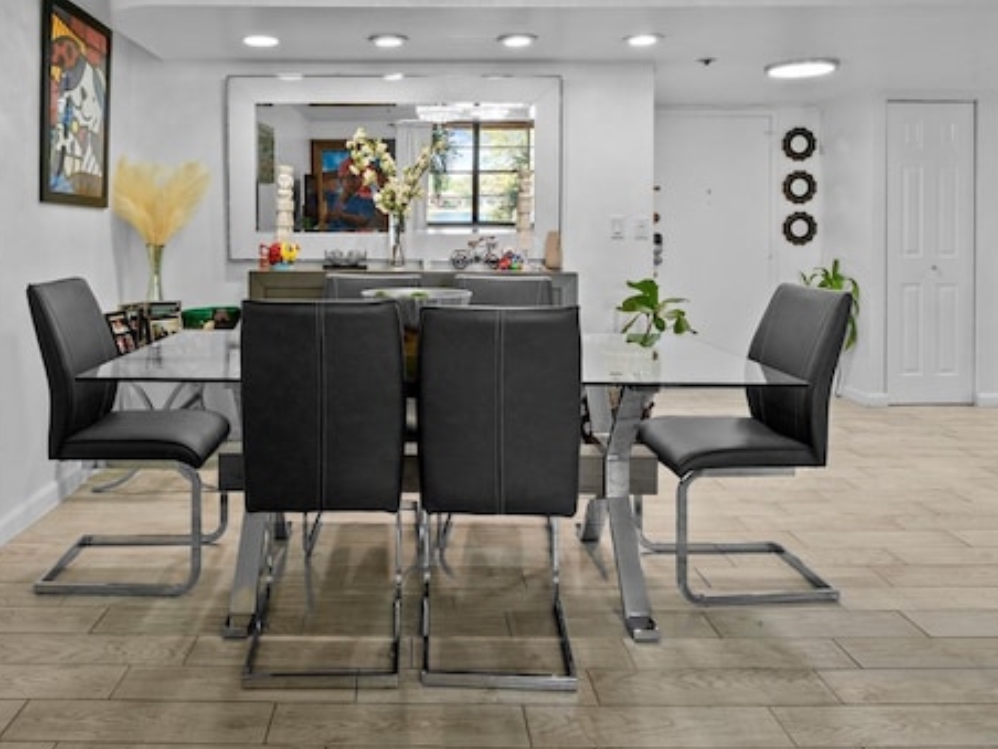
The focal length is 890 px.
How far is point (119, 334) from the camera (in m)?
3.993
